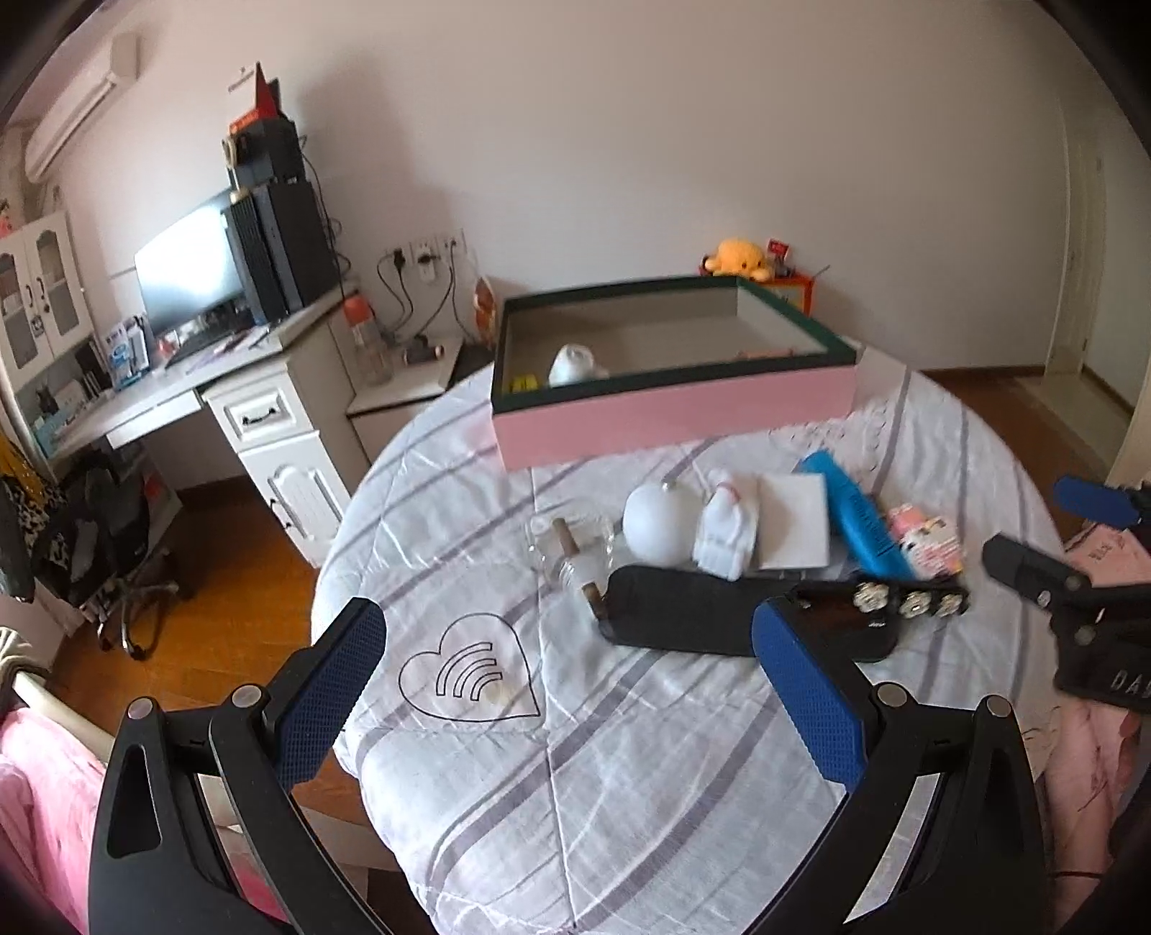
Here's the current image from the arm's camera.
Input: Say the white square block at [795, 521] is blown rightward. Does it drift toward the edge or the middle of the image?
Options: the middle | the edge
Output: the edge
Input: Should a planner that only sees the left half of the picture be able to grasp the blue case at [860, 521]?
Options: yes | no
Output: no
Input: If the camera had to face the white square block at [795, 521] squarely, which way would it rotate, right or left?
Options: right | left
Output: right
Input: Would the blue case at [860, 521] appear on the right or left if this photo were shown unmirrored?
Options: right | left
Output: right
